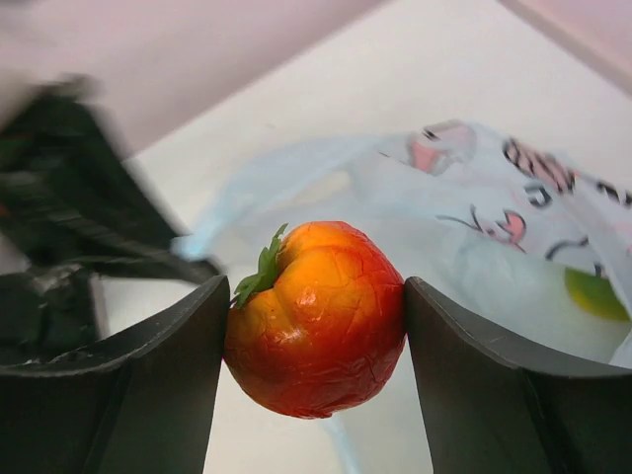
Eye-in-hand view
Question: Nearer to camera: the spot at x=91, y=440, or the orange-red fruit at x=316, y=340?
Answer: the spot at x=91, y=440

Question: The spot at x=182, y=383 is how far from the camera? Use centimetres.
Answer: 9.4 centimetres

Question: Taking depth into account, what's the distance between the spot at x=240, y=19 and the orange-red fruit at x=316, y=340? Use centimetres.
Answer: 61.0 centimetres

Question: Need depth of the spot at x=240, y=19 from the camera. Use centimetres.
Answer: 59.6 centimetres

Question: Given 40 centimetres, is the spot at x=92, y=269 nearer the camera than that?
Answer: yep

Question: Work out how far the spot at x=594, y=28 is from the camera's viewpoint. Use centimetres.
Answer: 47.2 centimetres

